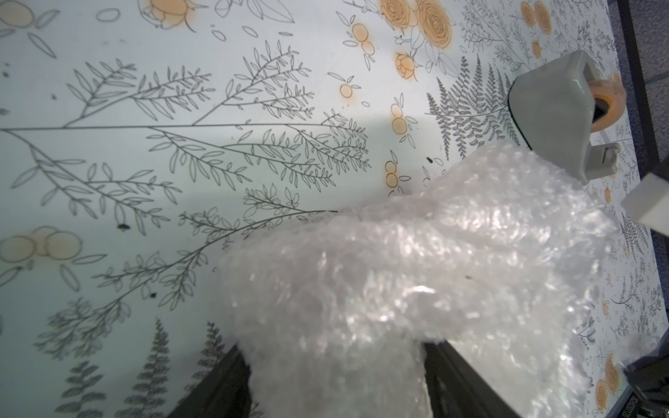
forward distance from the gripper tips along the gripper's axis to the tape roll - 15 centimetres
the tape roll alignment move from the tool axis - 22 centimetres right, 8 centimetres up
